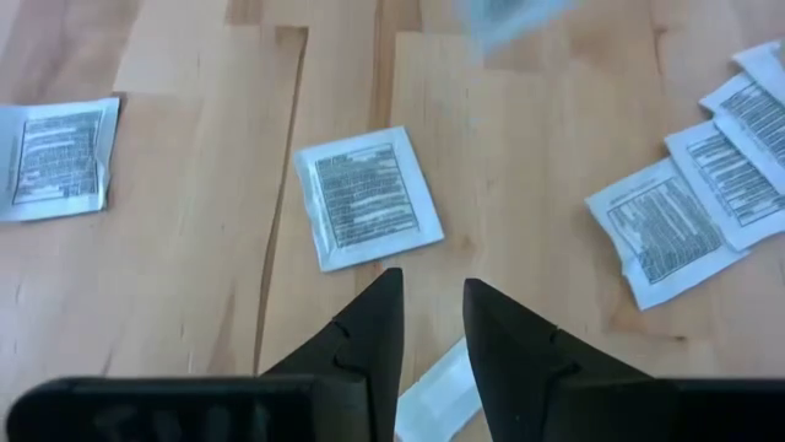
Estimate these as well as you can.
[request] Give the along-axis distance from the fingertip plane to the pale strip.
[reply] ~1.7 cm
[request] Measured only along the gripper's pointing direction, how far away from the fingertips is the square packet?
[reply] ~6.5 cm
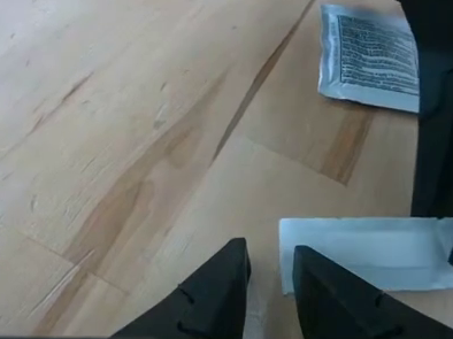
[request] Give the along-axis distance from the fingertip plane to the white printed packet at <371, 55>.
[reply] ~6.5 cm
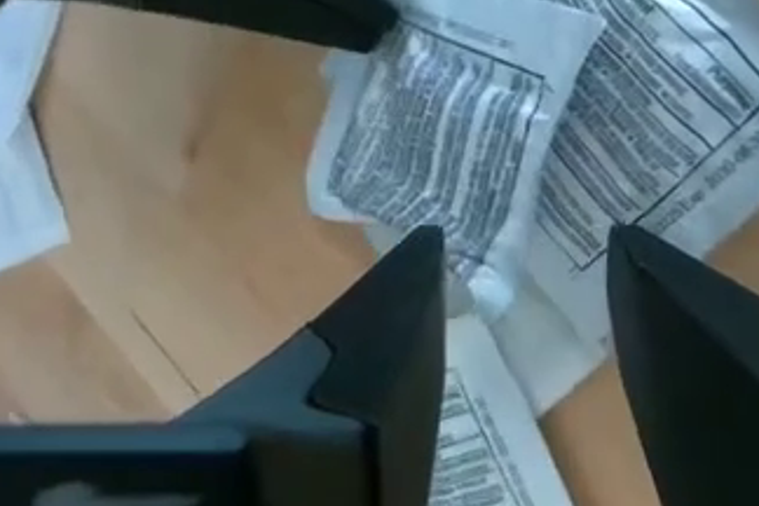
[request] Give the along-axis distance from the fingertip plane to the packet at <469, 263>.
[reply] ~1.7 cm
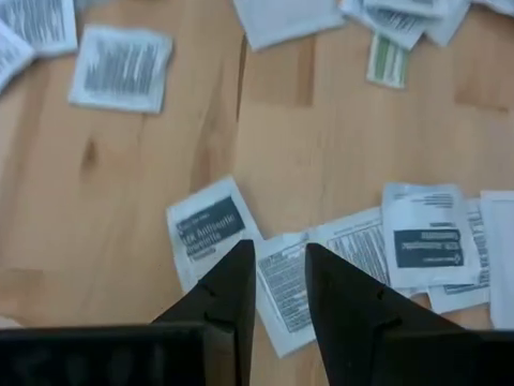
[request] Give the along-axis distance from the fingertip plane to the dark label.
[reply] ~7.6 cm
